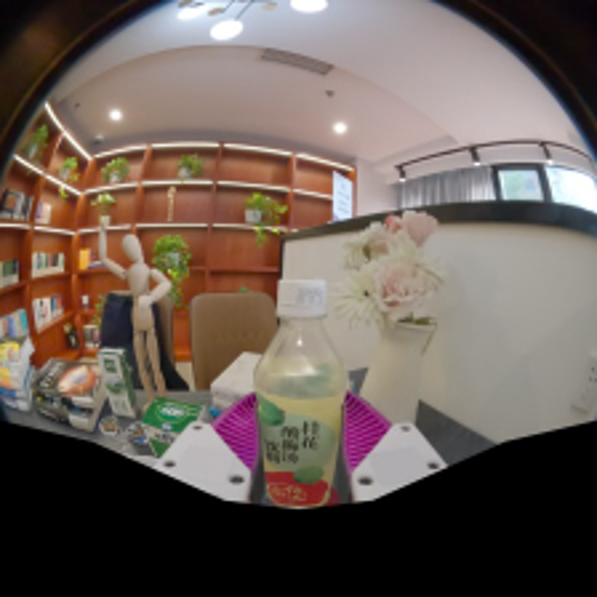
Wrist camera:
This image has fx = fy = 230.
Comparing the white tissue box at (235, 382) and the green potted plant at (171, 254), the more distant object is the green potted plant.
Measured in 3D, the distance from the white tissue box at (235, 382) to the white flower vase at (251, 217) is 2031 mm.
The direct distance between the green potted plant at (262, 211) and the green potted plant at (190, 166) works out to 903 mm.
